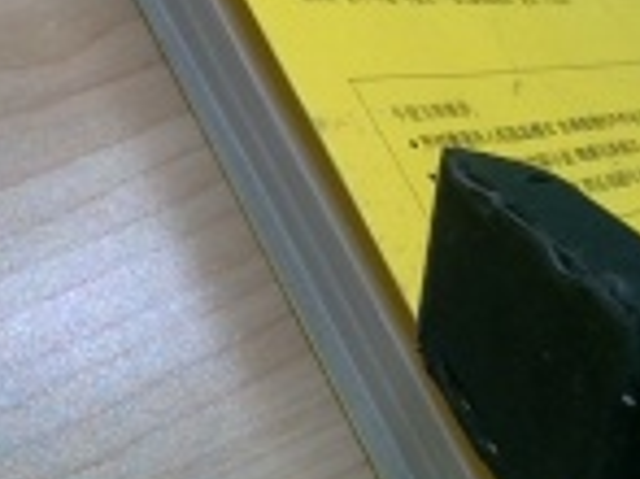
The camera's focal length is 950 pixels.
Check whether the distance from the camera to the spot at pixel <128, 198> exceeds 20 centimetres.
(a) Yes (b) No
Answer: b
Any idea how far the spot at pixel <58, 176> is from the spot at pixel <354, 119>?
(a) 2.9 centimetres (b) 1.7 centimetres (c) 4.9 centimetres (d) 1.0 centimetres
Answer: c
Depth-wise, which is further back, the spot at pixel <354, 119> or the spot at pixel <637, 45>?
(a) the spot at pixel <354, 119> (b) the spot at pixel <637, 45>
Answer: b
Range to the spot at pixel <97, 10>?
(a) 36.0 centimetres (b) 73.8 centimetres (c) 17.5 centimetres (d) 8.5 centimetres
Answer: c
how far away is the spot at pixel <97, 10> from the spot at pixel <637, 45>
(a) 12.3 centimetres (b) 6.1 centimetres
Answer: a
